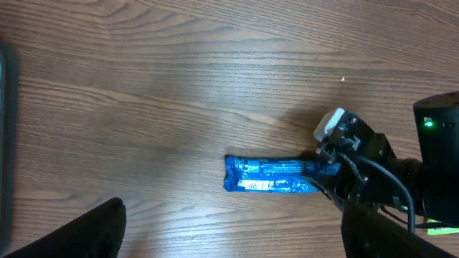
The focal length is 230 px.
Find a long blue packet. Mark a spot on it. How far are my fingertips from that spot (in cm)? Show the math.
Where the fingertips would meet: at (228, 211), depth ≈ 9.5 cm
Long blue packet: at (265, 175), depth ≈ 37.0 cm
Forward = object depth - fingertip depth = 37.0 - 9.5 = 27.5 cm
Right of the fingertips ≈ 5.6 cm
Down from the fingertips ≈ 4.0 cm
Distance = √(forward² + right² + down²) = √(27.5² + 5.6² + 4.0²) = 28.3 cm
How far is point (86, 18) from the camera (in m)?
0.31
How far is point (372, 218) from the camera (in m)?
0.08
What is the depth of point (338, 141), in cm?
25.8
